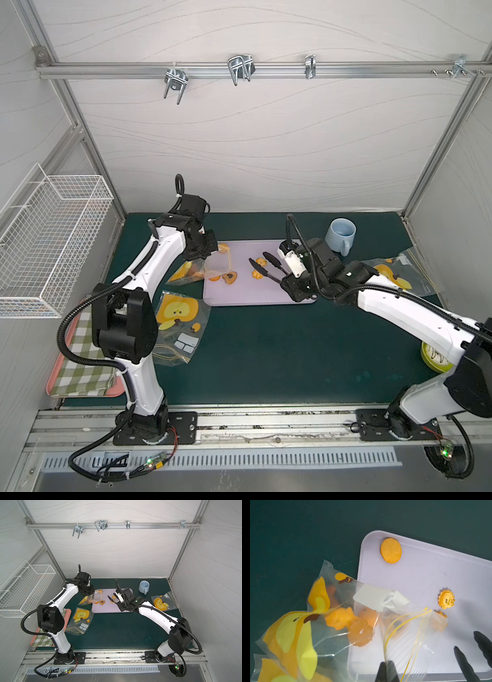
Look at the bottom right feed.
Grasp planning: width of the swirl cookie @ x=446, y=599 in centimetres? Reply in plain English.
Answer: A grasp on the swirl cookie @ x=446, y=599 requires a jaw opening of about 3.9 cm.
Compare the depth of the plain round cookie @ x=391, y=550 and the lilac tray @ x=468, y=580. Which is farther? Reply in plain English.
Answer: Seen from the camera, of the plain round cookie @ x=391, y=550 and the lilac tray @ x=468, y=580 the further one is the lilac tray.
